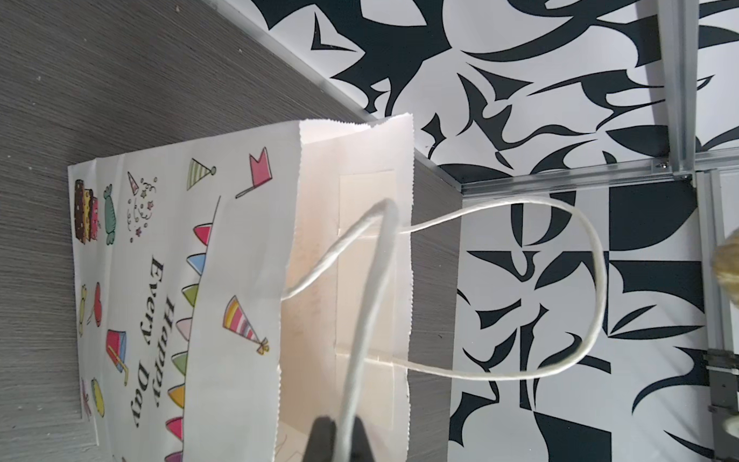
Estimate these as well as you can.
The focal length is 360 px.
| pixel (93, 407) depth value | 252 millimetres. |
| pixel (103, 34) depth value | 322 millimetres. |
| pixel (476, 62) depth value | 563 millimetres. |
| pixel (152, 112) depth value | 356 millimetres. |
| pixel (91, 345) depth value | 261 millimetres. |
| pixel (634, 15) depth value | 463 millimetres. |
